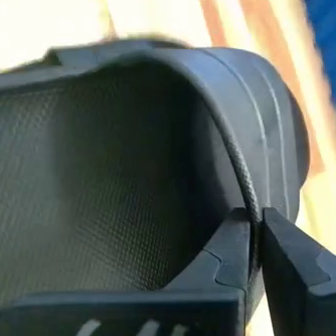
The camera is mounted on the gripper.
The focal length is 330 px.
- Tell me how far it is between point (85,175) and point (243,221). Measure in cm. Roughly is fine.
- 10 cm.
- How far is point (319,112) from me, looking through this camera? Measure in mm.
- 328 mm.
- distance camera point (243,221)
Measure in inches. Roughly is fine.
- 4 in.
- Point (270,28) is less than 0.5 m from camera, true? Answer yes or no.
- Yes.
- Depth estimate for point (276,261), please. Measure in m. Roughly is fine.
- 0.07 m.
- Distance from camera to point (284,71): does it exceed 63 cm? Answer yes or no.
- No.
